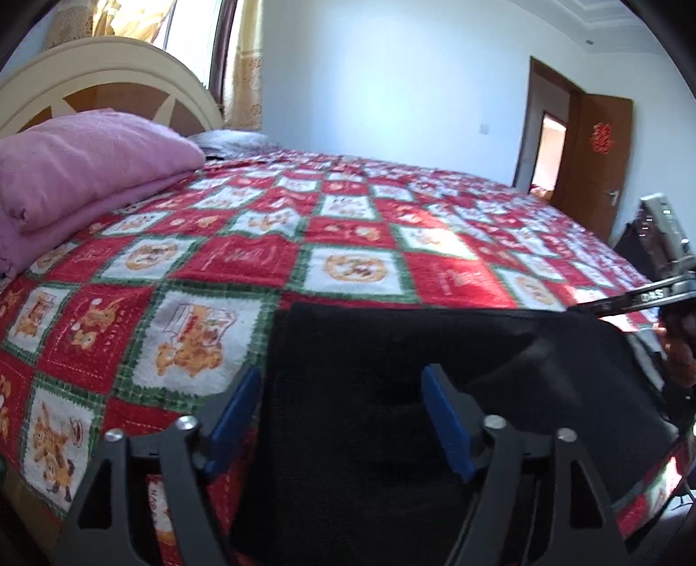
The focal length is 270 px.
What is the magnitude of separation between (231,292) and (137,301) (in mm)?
74

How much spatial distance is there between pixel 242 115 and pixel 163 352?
1.746m

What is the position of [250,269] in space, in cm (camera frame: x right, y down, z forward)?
(-7.4, -1.1, 19.8)

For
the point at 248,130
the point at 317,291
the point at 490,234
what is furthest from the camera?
the point at 248,130

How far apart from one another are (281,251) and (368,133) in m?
2.205

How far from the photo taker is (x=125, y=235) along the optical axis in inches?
9.26

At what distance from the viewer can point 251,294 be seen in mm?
174

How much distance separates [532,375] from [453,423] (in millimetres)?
97

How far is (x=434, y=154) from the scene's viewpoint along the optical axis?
6.973 feet

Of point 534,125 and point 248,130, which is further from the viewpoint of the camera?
point 534,125

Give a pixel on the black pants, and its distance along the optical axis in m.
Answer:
(355, 393), 0.108 m

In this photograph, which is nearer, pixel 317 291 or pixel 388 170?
pixel 317 291

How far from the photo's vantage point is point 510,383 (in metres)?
0.125

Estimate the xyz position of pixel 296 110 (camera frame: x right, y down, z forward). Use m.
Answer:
(-0.415, -1.445, 1.922)

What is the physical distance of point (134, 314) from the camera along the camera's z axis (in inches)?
5.60

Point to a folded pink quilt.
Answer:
(89, 162)

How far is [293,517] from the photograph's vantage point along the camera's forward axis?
0.228 ft

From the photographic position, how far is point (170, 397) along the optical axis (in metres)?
0.109

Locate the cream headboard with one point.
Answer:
[103,68]

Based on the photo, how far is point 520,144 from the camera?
6.573ft
